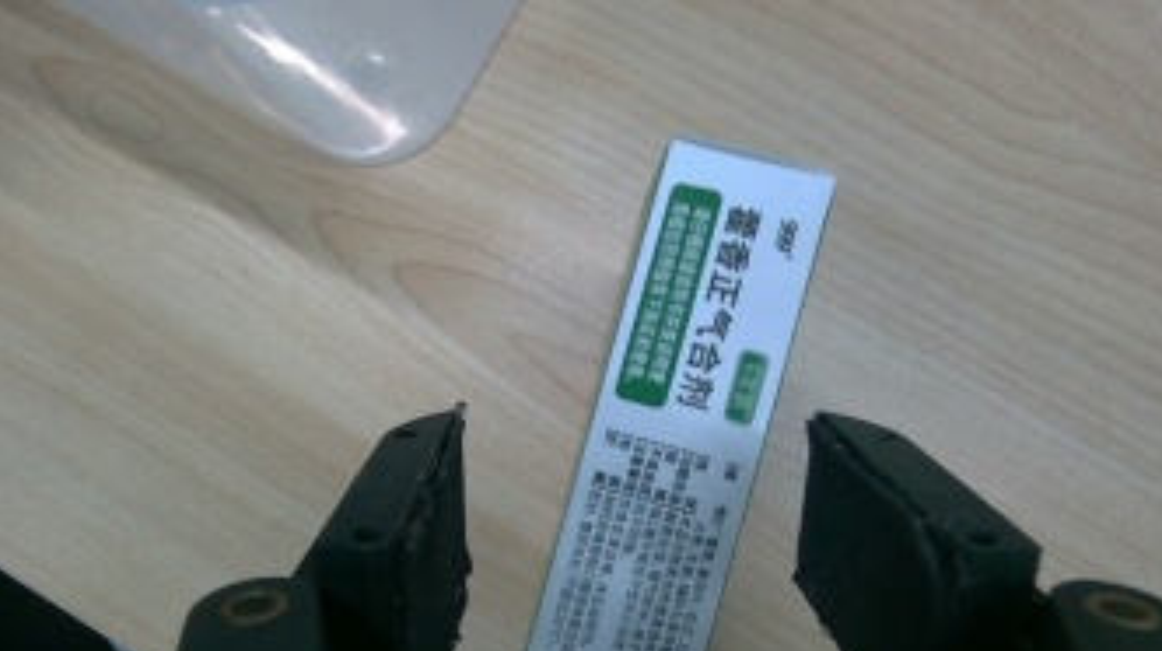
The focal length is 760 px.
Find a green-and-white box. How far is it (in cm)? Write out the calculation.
Position in the image: (652, 526)
Edges: (574, 484), (739, 530)
Size in the image = sqrt((739 - 574)**2 + (530 - 484)**2) = 171 px
Real size ~ 2.6 cm
Depth = focal length * real size / size in the image = 760 * 2.6 / 171 = 11.6 cm
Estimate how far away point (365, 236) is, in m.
0.22
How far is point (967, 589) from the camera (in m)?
0.07
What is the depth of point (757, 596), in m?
0.21
